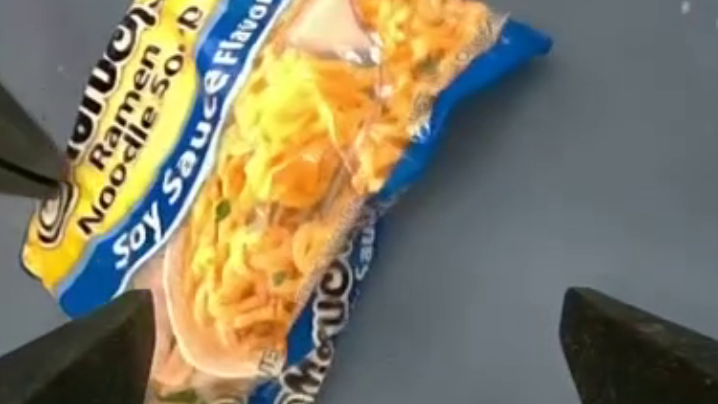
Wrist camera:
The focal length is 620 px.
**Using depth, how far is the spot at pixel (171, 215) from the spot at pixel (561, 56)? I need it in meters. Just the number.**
0.101

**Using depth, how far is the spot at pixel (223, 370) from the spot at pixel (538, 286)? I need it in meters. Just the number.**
0.073

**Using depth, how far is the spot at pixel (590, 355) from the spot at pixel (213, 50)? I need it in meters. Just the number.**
0.108

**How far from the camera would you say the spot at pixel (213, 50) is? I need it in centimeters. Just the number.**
15.3

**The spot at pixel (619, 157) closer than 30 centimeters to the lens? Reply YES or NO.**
YES

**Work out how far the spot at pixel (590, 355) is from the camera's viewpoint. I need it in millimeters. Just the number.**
101

